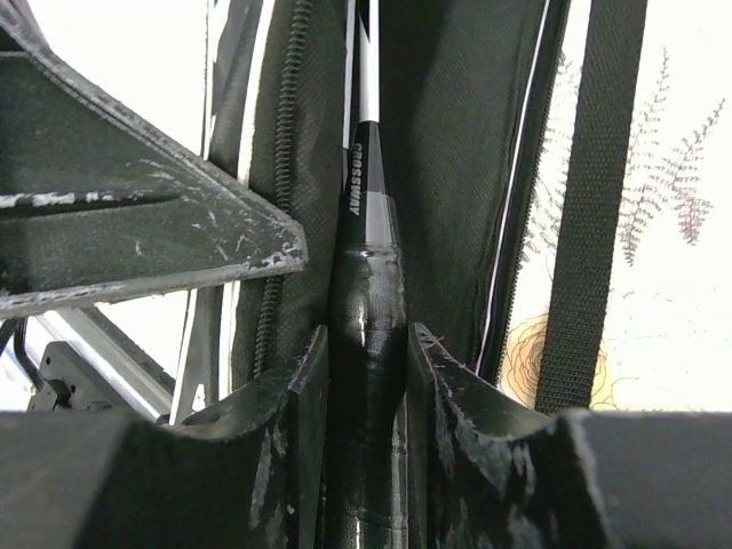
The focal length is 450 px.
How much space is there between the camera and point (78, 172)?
102mm

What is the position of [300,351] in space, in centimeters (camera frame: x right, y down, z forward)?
(-1.9, 1.9, 12.0)

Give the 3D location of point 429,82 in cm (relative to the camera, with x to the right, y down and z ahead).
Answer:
(2.6, -8.8, 20.0)

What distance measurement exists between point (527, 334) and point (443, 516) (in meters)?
0.11

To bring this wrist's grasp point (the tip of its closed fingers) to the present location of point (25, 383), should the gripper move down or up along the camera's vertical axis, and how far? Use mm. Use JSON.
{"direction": "down", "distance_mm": 64}

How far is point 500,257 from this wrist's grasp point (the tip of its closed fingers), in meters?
0.07

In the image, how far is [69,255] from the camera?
100 millimetres

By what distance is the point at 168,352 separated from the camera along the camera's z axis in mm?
276

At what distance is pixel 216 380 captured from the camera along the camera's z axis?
134 mm

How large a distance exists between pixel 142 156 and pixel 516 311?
13.7cm

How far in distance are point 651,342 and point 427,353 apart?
9.0cm

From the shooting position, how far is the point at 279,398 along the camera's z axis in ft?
0.28

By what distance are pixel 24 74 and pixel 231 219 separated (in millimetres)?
55

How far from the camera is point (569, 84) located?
0.17 meters

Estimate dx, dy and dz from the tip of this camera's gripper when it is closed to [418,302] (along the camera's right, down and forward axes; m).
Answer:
(0.022, -0.009, 0.046)

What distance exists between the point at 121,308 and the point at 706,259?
0.32m

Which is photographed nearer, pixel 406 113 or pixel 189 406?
pixel 189 406

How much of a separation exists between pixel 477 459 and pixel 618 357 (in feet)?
0.43

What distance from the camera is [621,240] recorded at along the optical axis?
0.518 ft

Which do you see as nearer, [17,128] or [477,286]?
[17,128]

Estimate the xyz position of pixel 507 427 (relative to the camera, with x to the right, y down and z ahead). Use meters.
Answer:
(0.021, 0.023, 0.069)

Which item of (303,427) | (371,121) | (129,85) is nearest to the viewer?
(303,427)

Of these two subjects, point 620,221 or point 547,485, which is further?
point 620,221

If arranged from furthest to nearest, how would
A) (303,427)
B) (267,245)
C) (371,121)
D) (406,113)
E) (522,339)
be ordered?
(406,113)
(522,339)
(371,121)
(267,245)
(303,427)

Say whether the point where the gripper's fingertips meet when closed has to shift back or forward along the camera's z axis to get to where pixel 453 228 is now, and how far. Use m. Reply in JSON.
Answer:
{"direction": "forward", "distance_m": 0.040}

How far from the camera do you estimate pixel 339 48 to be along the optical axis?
0.426ft

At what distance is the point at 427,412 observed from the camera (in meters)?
0.09
